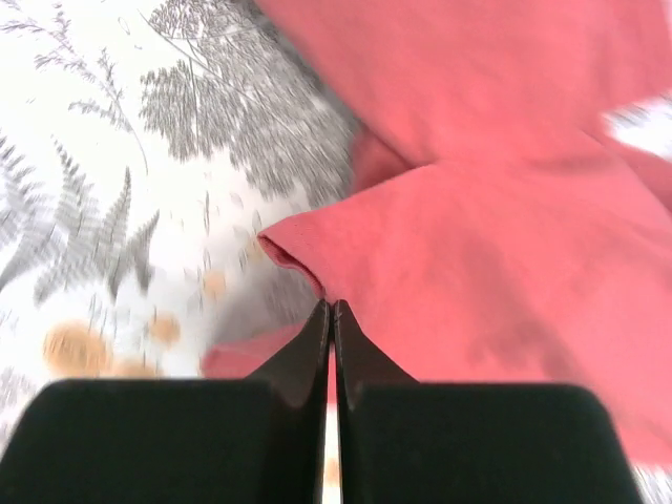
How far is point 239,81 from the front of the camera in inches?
8.36

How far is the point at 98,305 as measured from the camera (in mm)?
243

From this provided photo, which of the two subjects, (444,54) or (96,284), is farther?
(96,284)

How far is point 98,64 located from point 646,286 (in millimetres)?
311

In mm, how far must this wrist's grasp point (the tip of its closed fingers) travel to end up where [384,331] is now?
81

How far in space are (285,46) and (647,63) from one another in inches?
7.13

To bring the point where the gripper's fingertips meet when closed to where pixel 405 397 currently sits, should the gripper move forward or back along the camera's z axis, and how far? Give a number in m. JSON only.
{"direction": "back", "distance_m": 0.116}

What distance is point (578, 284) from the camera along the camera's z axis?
216 mm

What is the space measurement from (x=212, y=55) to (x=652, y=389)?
1.008 ft

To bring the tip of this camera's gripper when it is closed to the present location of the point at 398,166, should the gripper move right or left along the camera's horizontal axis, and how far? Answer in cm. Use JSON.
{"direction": "right", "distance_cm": 3.2}

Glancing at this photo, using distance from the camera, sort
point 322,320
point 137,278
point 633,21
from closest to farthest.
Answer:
1. point 322,320
2. point 633,21
3. point 137,278

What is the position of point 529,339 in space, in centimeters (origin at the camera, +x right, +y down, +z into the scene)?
(10.7, 4.6, 22.7)

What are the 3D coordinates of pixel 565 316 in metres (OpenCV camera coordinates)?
(0.123, 0.032, 0.220)

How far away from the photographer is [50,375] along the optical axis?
25.4 cm

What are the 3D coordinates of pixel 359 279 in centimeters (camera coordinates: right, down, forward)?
(1.0, 1.0, 18.6)

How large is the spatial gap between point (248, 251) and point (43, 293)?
124 millimetres

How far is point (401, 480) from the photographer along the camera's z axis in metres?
0.03

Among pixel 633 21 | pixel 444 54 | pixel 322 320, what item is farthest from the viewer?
pixel 633 21

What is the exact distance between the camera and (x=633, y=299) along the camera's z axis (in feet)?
0.73

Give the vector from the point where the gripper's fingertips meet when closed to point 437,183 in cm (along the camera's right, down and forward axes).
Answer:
(5.0, -5.4, 4.8)

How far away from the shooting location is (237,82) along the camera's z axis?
0.697ft

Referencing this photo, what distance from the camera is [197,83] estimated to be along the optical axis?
0.696ft

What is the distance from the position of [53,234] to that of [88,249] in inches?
0.82

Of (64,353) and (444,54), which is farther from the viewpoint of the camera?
(64,353)

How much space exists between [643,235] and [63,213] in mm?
313

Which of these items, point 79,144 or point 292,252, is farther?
point 79,144

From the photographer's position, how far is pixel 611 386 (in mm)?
234
